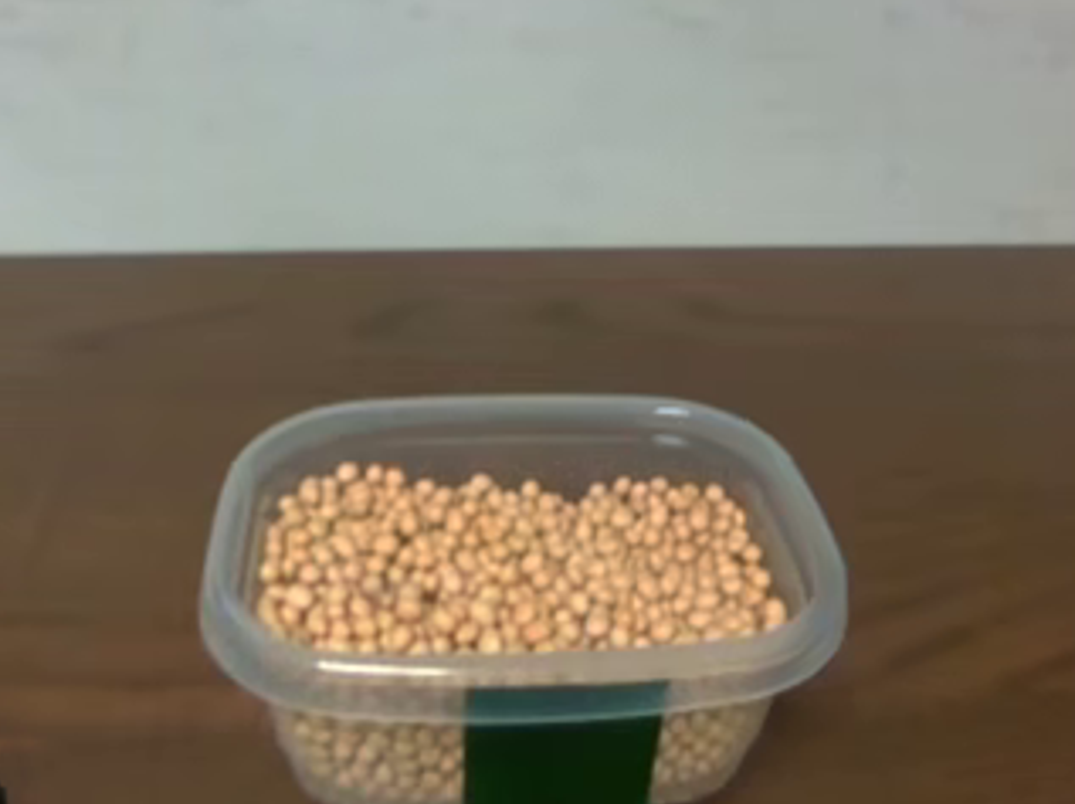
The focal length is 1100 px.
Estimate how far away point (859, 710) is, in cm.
33.1
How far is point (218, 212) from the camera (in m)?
0.583
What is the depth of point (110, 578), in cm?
37.8
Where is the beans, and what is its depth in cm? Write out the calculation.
Pixel: (517, 558)
Opposite edges: (259, 559), (768, 559)
Size in the image = 768 - 259 = 509 px
Actual size ≈ 13.9 cm
Depth = focal length · actual size / size in the image = 1100 · 13.9 / 509 = 30.0 cm
